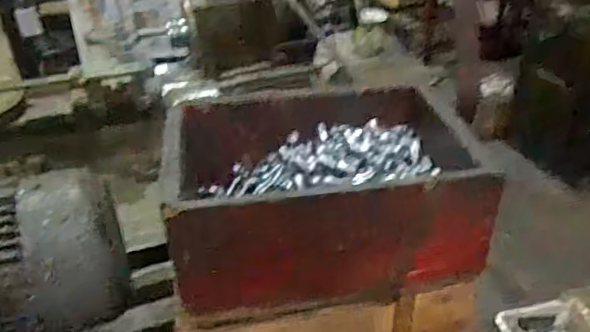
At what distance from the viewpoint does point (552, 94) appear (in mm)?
2379

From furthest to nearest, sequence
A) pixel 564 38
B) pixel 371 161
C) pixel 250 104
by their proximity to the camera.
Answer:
pixel 564 38
pixel 250 104
pixel 371 161

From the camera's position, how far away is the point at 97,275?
0.641 m

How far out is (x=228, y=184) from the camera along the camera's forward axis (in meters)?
0.779

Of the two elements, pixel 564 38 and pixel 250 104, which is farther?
pixel 564 38

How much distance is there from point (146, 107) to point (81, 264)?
24.39 inches

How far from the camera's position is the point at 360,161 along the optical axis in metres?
0.688

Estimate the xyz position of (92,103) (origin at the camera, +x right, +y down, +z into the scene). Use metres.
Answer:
(-0.421, -0.128, 1.207)

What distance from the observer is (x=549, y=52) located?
2.289 m

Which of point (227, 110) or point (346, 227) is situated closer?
point (346, 227)

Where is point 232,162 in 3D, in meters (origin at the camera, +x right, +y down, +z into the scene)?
(-0.084, -0.003, 0.779)

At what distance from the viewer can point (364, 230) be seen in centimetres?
61.9

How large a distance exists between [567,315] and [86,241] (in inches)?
25.41

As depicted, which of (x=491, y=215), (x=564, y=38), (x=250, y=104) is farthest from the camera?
(x=564, y=38)

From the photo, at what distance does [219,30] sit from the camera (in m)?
1.267

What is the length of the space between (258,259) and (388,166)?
0.668 ft

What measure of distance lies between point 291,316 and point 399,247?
148mm

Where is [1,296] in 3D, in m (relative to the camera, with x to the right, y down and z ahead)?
(-0.304, 0.137, 0.593)

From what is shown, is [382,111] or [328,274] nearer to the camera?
[328,274]

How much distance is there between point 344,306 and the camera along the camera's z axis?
0.647m

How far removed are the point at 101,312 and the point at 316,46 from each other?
819 millimetres

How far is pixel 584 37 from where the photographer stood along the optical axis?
2.168 metres

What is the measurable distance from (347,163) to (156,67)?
2.676ft
